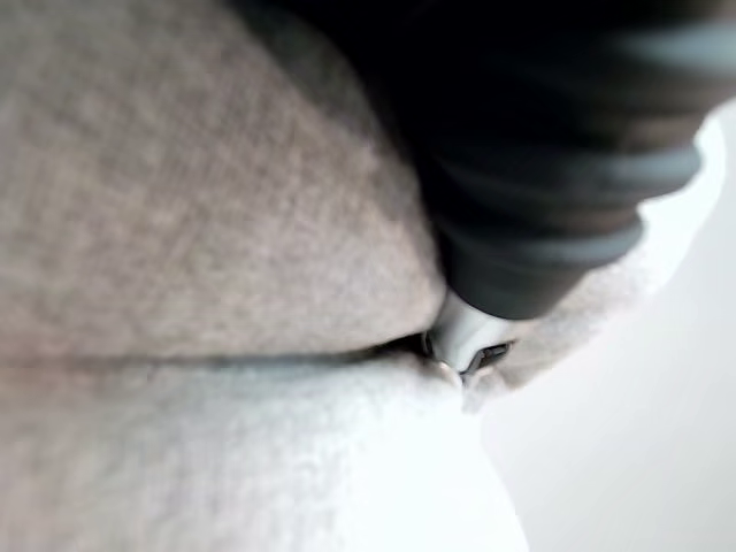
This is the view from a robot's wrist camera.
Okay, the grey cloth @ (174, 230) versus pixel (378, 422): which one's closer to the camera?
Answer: Looks like the grey cloth @ (174, 230).
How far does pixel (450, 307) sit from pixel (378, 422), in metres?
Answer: 0.03 metres
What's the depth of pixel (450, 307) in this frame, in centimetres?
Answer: 8 centimetres.
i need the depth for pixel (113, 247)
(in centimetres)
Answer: 5 centimetres.
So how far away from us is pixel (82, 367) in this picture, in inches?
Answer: That's 2 inches.
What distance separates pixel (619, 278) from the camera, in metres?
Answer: It's roughly 0.09 metres from the lens.
